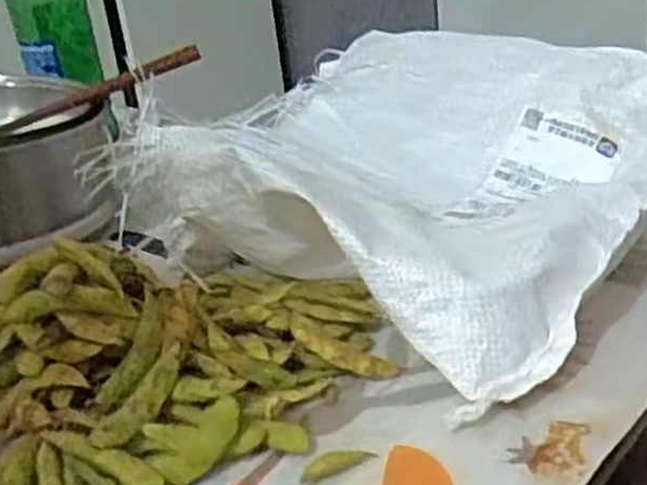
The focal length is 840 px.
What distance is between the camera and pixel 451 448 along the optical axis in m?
0.351

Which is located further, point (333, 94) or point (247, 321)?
point (333, 94)

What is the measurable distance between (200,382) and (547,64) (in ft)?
1.084

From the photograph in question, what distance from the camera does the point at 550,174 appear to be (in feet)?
1.744

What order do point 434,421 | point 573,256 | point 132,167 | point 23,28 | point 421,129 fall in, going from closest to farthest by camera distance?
point 434,421 < point 573,256 < point 132,167 < point 421,129 < point 23,28

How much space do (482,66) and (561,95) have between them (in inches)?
2.85

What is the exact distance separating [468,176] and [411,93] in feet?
0.288

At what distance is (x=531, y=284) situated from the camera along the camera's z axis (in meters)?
0.387

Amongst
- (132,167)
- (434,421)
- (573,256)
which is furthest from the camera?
(132,167)

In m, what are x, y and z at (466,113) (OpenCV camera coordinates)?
(0.099, -0.090, 0.581)

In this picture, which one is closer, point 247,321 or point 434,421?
point 434,421

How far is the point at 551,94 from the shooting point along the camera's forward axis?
1.792ft

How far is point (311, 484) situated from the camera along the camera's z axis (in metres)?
0.339

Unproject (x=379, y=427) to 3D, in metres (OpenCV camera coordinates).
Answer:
(0.025, 0.083, 0.373)

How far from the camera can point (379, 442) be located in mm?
366

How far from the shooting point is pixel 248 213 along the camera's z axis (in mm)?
480

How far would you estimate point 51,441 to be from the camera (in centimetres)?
35.8

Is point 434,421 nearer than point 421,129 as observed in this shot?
Yes

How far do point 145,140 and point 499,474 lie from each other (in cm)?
29.3

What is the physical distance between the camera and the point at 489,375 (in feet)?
1.238

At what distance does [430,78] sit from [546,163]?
12.0cm

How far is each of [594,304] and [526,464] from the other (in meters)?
0.133

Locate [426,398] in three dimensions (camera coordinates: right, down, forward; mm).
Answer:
(48, 72, 386)
